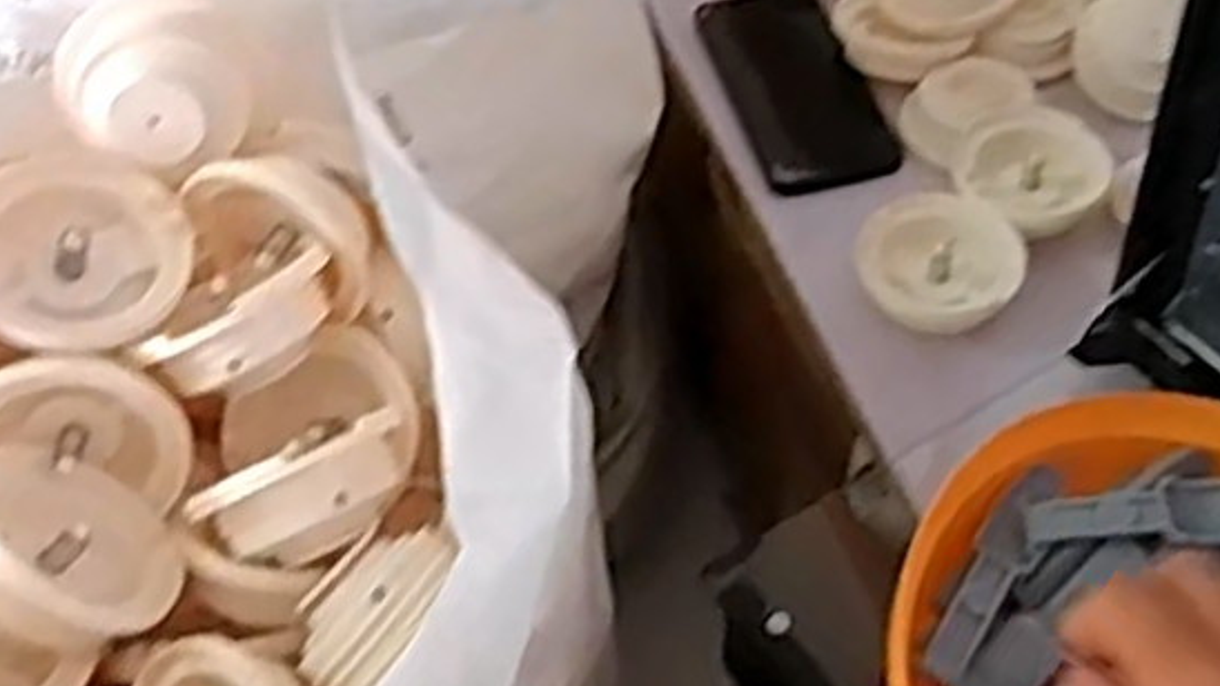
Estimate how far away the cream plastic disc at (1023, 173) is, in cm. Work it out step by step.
Edge pixels: (980, 128), (1095, 211)
True size ≈ 7.3 cm
Apparent size = √((1095 - 980)² + (211 - 128)²) = 142 px
Focal length ≈ 1500 px
Depth = focal length × true size / apparent size = 1500 × 7.3 / 142 = 77.1 cm
